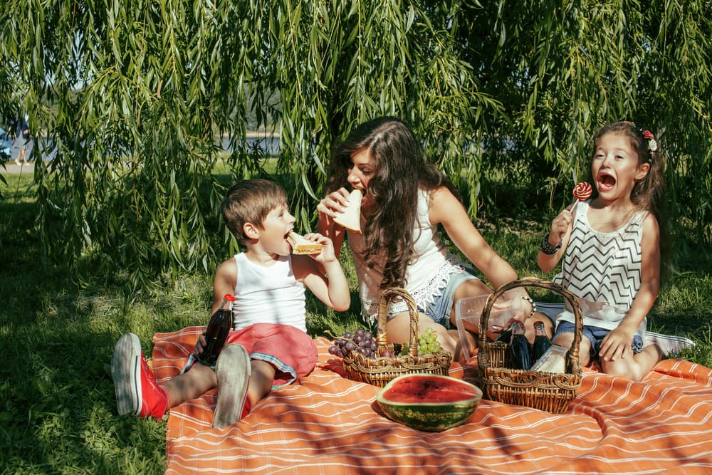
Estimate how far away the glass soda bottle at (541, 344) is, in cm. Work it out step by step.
Endpoints: (535, 321), (535, 362)
Physical size ≈ 17.3 cm
Apparent size = 362 - 321 = 41 px
Focal length ≈ 670 px
Distance from the camera = focal length * physical size / apparent size = 670 * 17.3 / 41 = 282.7 cm
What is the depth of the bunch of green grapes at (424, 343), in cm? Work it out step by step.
Endpoints: (400, 353), (438, 340)
Physical size ≈ 17.4 cm
Apparent size = sqrt((438 - 400)^2 + (353 - 340)^2) = 40 px
Distance from the camera = focal length * physical size / apparent size = 670 * 17.4 / 40 = 291.4 cm
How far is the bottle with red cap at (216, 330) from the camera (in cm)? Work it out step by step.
Endpoints: (231, 295), (204, 365)
Physical size ≈ 31.7 cm
Apparent size = sqrt((231 - 204)^2 + (365 - 295)^2) = 75 px
Distance from the camera = focal length * physical size / apparent size = 670 * 31.7 / 75 = 283.2 cm
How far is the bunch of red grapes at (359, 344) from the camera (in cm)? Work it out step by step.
Endpoints: (328, 349), (388, 349)
Physical size ≈ 26.4 cm
Apparent size = 388 - 328 = 60 px
Distance from the camera = focal length * physical size / apparent size = 670 * 26.4 / 60 = 294.8 cm
